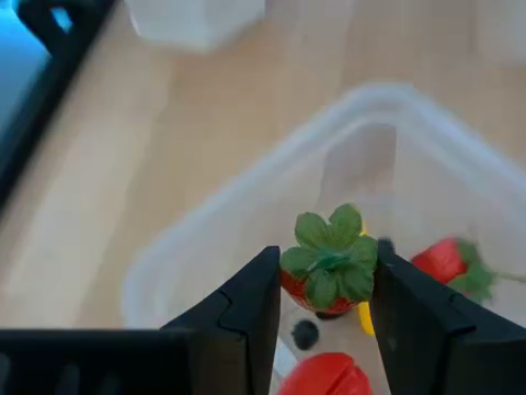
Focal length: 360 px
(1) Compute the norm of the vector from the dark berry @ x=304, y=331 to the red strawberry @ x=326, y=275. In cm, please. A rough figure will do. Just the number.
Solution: 10
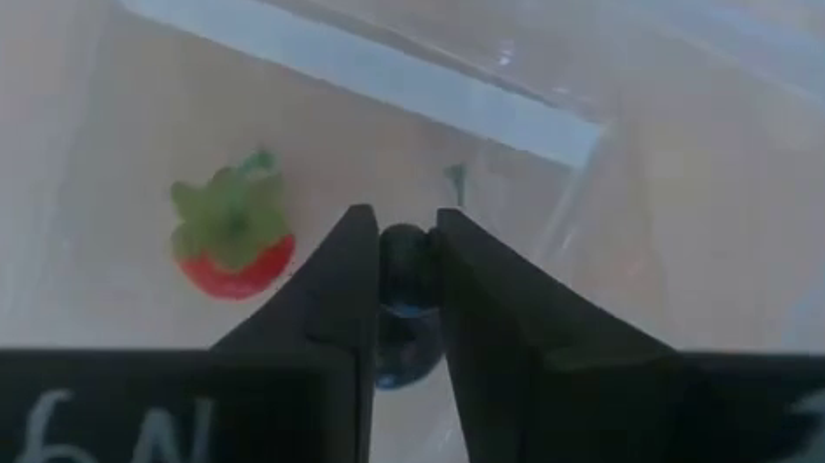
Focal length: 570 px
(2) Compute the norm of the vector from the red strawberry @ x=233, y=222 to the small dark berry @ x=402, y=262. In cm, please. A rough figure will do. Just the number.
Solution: 6
